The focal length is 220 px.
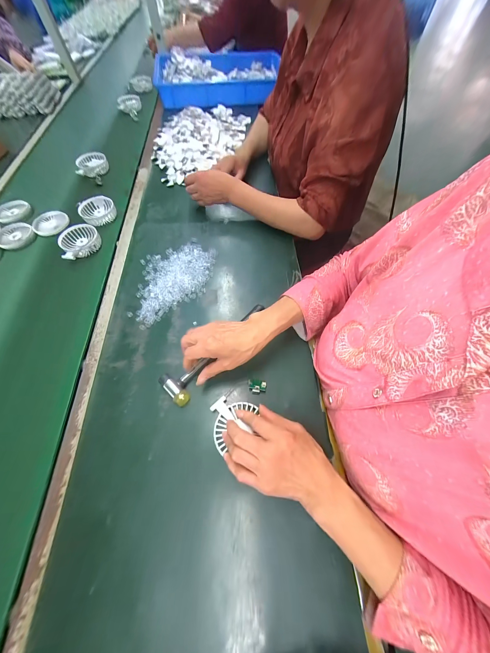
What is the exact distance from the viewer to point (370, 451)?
247 millimetres

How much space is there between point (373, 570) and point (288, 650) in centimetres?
14.8

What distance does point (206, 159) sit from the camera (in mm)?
698

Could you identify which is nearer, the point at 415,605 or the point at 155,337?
the point at 415,605

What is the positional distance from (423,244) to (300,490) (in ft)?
1.024

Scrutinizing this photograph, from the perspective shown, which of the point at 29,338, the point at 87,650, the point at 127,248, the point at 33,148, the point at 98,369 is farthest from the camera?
the point at 33,148

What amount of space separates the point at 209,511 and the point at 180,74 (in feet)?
5.002

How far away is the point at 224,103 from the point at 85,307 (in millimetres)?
953

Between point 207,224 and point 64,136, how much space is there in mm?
692

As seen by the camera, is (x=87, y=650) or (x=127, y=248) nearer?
(x=87, y=650)

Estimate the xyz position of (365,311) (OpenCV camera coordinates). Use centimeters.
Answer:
(14.9, -1.8, 27.4)

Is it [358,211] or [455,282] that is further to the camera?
[358,211]

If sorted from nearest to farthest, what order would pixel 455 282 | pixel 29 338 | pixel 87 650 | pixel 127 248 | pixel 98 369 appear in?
pixel 455 282, pixel 87 650, pixel 98 369, pixel 127 248, pixel 29 338

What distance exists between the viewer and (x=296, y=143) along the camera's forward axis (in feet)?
1.736

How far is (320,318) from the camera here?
385mm

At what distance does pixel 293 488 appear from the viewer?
10.61 inches

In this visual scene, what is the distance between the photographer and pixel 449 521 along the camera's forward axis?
0.194 m

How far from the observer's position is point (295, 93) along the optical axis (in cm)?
51.4

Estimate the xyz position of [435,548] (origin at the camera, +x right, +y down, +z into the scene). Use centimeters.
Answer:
(17.9, 20.8, 20.8)

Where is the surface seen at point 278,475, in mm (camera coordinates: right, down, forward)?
(41, 181, 269)

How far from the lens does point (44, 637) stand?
0.835ft

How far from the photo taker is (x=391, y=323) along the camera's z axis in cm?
24.4

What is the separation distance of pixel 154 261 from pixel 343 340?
1.460 ft
